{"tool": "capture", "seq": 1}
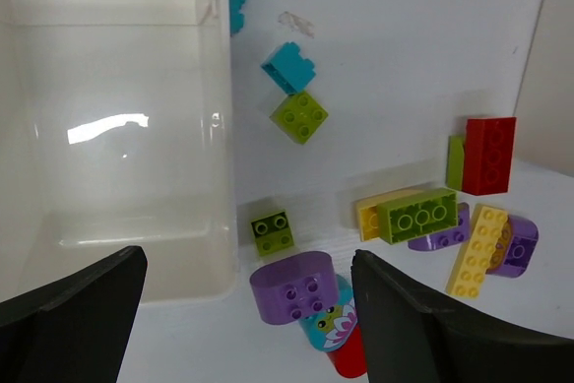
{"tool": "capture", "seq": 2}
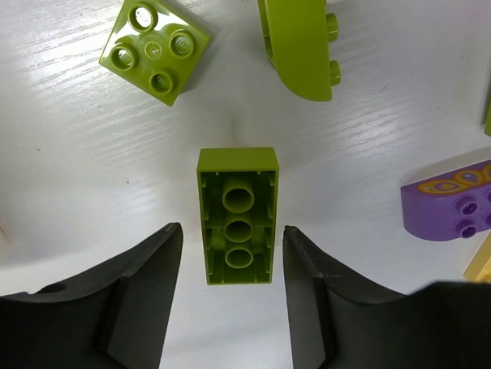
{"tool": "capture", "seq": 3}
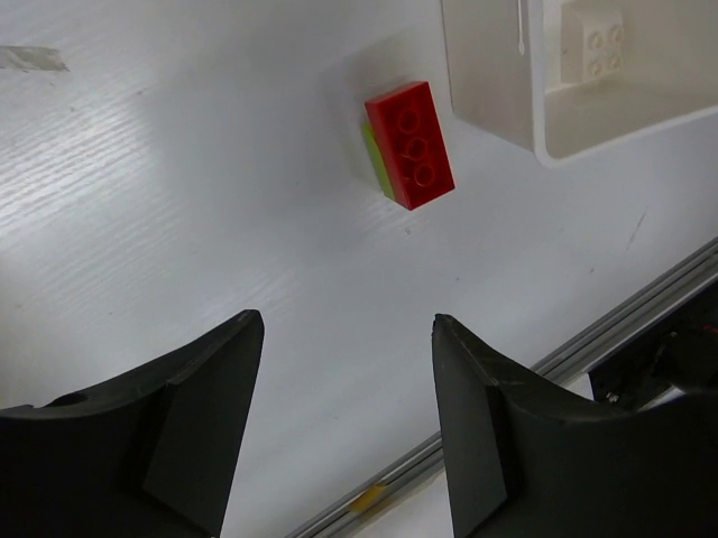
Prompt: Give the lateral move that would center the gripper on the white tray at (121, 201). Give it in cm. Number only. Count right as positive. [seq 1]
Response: -10.3

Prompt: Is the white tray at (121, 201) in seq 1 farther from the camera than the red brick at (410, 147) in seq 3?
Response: Yes

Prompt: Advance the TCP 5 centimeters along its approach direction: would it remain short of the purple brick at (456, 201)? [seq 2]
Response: No

